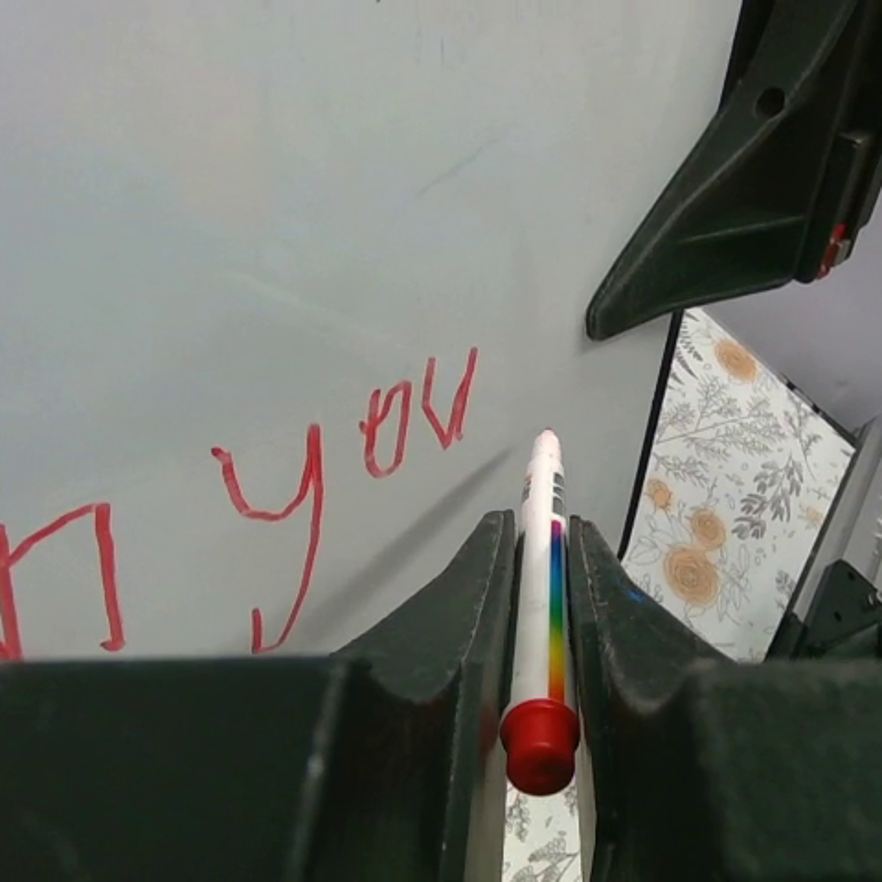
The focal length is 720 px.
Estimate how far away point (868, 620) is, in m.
0.481
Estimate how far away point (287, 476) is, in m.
0.177
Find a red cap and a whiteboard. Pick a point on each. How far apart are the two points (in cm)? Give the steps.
Red cap: pixel (541, 730), depth ≈ 8.8 cm
Whiteboard: pixel (276, 228), depth ≈ 14.7 cm
Difference in the image plane ≈ 9.7 cm
Depth difference = 14.7 − 8.8 = 5.9 cm
Total distance = √(difference in the image plane² + depth difference²) = √(9.7² + 5.9²) = 11.4 cm
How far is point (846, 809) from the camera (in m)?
0.030
